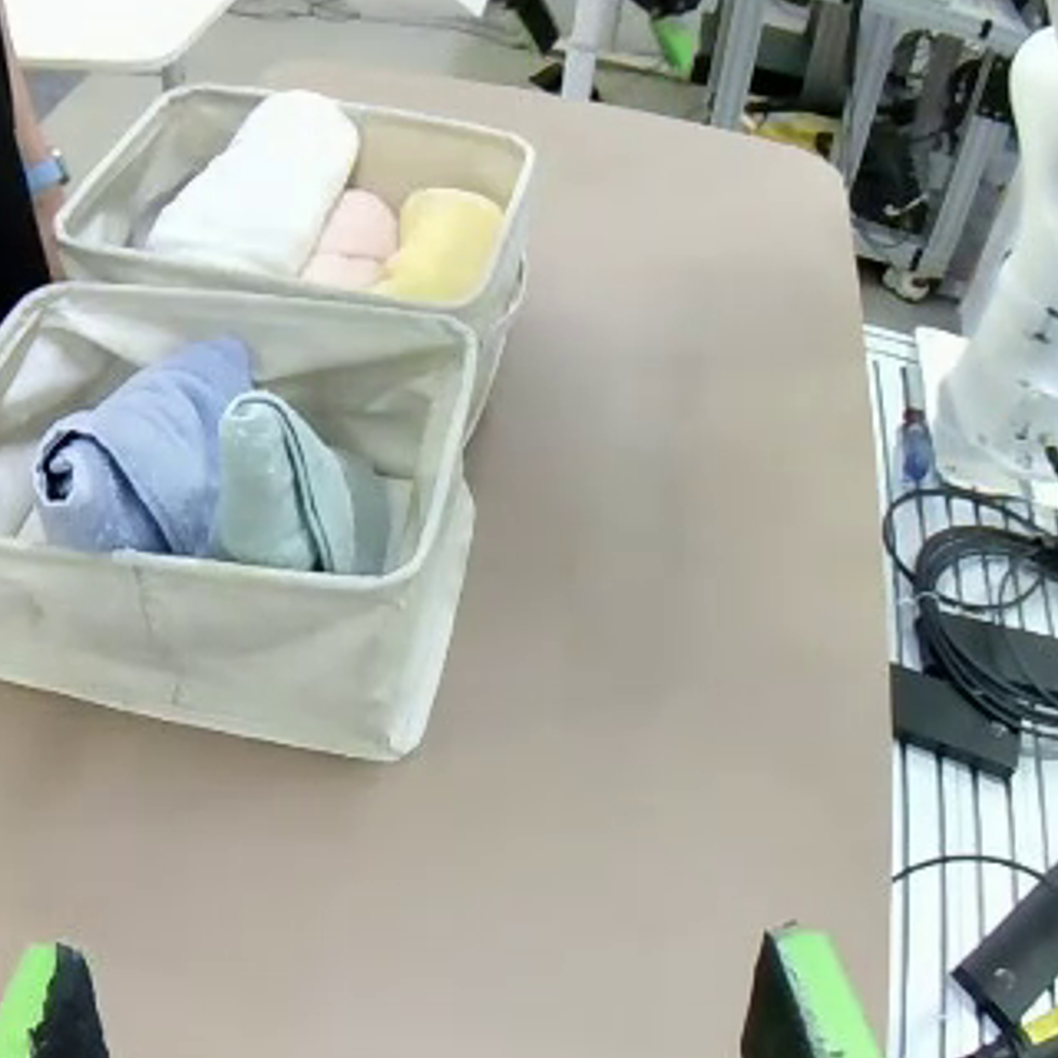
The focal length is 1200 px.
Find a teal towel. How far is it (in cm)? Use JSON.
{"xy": [302, 507], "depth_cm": 54.4}
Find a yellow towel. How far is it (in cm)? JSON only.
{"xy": [447, 226], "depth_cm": 79.3}
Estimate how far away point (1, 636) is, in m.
0.622
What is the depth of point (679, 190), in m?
1.025
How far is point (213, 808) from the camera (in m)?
0.613
